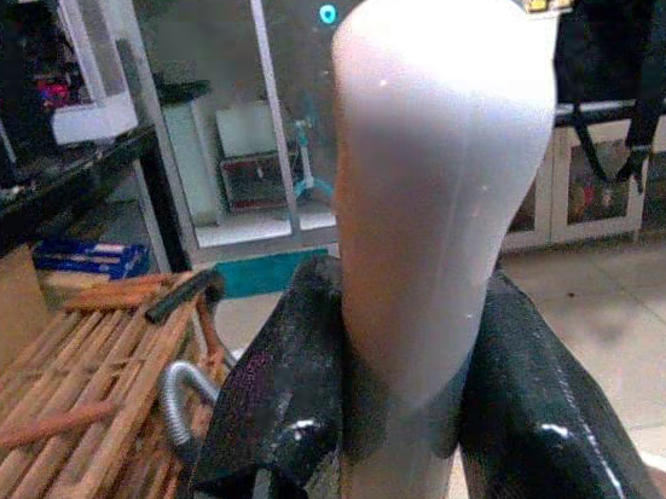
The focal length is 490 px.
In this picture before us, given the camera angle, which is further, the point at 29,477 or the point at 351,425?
the point at 29,477

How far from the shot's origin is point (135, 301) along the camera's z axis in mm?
881

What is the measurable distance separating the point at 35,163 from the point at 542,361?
106.5 centimetres

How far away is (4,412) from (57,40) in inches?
37.00

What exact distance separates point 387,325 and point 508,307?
0.072ft

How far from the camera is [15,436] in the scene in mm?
610

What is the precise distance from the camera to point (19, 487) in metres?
0.56

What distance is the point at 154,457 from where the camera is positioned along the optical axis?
78.2 centimetres

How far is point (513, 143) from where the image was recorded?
0.06m

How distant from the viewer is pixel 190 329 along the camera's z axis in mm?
965

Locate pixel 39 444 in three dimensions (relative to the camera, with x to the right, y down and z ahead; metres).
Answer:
(-0.353, 0.234, 0.614)

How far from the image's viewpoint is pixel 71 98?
1.25 meters

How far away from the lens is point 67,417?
62.5 cm

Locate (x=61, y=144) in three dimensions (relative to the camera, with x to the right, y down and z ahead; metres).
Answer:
(-0.665, -0.258, 1.223)

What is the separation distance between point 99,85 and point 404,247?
1.35 m

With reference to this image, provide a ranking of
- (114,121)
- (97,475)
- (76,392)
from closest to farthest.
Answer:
(97,475), (76,392), (114,121)

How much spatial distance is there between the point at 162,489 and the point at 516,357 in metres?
0.82

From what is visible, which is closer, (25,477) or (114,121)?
(25,477)

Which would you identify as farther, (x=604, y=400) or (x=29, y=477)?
(x=29, y=477)

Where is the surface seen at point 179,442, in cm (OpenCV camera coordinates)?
(-21.4, 27.0, 70.4)

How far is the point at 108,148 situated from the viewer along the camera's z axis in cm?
118.4

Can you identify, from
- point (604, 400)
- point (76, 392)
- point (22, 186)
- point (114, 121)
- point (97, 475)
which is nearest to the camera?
point (604, 400)

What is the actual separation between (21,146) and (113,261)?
0.961 feet
